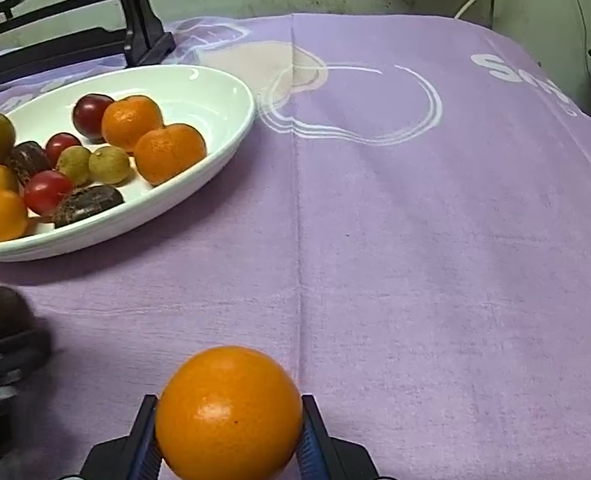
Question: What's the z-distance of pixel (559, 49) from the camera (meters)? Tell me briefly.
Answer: From where the picture was taken, pixel (559, 49) is about 0.933 m away.

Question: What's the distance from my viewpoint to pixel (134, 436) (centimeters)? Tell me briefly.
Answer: Seen from the camera, pixel (134, 436) lies at a depth of 8.8 cm.

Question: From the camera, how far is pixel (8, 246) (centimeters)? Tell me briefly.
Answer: Looking through the camera, pixel (8, 246) is about 18.0 cm away.

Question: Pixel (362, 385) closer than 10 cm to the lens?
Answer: no

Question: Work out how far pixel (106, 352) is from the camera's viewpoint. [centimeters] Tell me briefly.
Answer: Relative to the camera, pixel (106, 352) sits at a depth of 17.6 cm.

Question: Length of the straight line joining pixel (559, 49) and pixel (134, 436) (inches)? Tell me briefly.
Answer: The estimated distance from pixel (134, 436) to pixel (559, 49) is 50.5 in.

